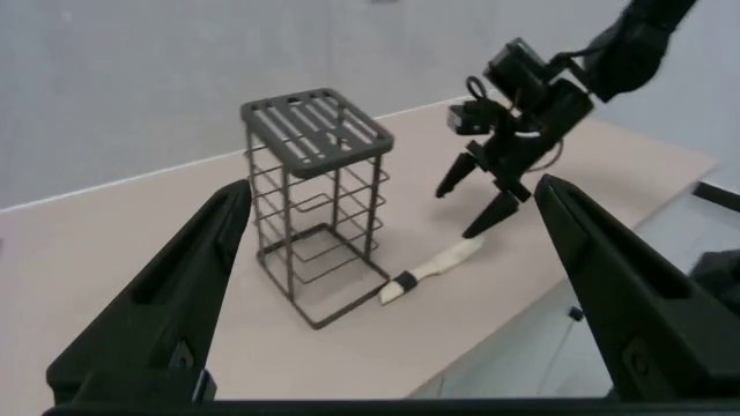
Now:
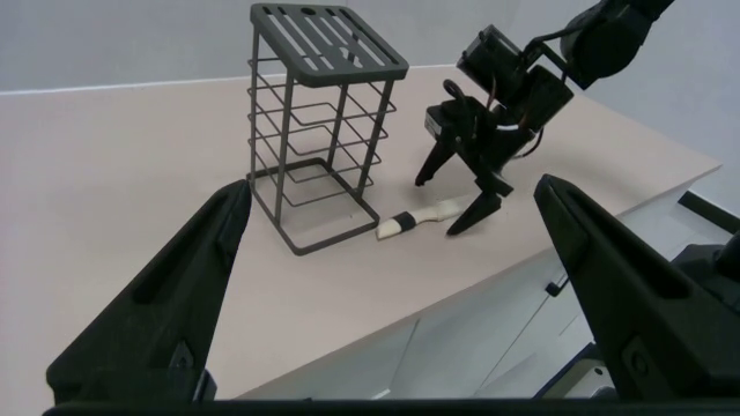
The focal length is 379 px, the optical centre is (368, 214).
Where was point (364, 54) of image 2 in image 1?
[350, 135]
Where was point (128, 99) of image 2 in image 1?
[138, 194]
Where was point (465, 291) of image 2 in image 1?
[484, 341]
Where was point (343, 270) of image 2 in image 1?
[361, 339]
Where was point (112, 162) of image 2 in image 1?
[129, 261]
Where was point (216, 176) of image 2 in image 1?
hidden
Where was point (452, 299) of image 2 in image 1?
[473, 352]
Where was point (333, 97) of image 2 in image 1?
hidden
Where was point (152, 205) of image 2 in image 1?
hidden
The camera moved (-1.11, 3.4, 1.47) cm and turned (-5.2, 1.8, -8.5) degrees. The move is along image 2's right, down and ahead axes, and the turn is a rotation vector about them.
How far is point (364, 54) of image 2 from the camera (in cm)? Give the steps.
Match in image 1: (350, 135)
Lens distortion: small
Without the rotation = (350, 135) rotated by (5.2, -1.8, 8.5) degrees = (352, 96)
Disparity in y = 96 - 54 = 42 px
Pixels from centre = 96 - 214 = -118 px
Depth = (focal length × move down - pixels from centre × move ahead) / disparity = (379 × 3.4 - (-118) × 1.47) / 42 = (1288.6 - (-173.46)) / 42 = 1462.06 / 42 = 34.8 cm
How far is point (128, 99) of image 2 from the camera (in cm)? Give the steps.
Match in image 1: (138, 194)
Lens distortion: small
Without the rotation = (138, 194) rotated by (5.2, -1.8, 8.5) degrees = (127, 123)
Disparity in y = 123 - 99 = 24 px
Pixels from centre = 123 - 214 = -91 px
Depth = (focal length × move down - pixels from centre × move ahead) / disparity = (379 × 3.4 - (-91) × 1.47) / 24 = (1288.6 - (-133.77)) / 24 = 1422.37 / 24 = 59.3 cm
